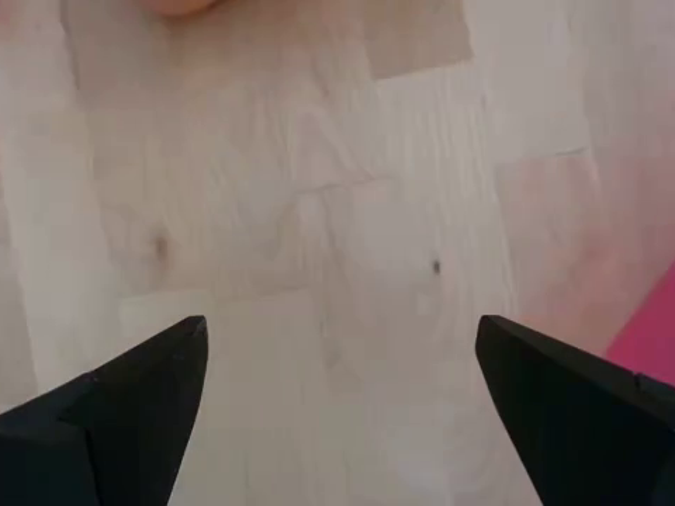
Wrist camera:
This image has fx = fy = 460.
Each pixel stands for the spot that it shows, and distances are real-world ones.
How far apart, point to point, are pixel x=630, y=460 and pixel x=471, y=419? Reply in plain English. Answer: About 15.5 cm, straight-line.
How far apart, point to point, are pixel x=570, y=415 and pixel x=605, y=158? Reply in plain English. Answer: About 17.8 cm, straight-line.
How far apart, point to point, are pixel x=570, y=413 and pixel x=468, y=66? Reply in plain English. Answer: About 18.1 cm, straight-line.
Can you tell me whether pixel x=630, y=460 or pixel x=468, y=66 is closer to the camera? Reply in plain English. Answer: That would be pixel x=630, y=460.
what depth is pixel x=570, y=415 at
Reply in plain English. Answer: I'd estimate 7.8 cm.
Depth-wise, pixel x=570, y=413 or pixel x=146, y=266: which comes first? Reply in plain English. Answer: Pixel x=570, y=413 sits closer.
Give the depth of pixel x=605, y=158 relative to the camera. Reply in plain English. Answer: 21.8 cm.
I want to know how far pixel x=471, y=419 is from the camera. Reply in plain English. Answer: Approximately 21.3 cm.
